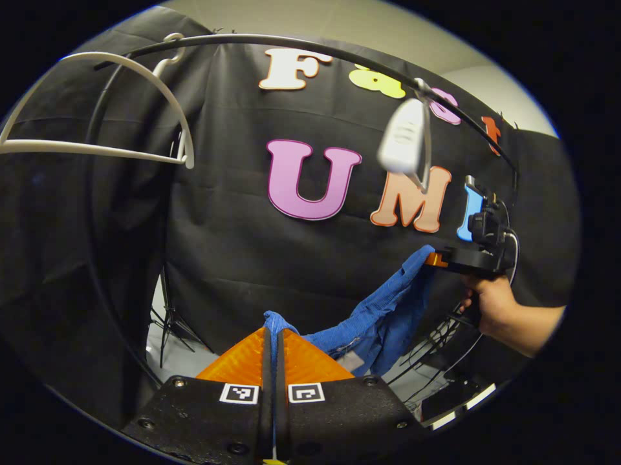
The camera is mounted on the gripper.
Q1. From where this photo was taken, how far away is the point at <221, 174>?
1: 98.0 cm 2: 63.6 cm
A1. 2

Q2. how about the point at <372, 223>, is it farther than 100 cm from the camera
1: Yes 2: No
A2. 2

Q3. Report the point-to-point distance between the point at <372, 223> and the point at <221, 174>.
1: 56.2 cm 2: 33.1 cm
A3. 1

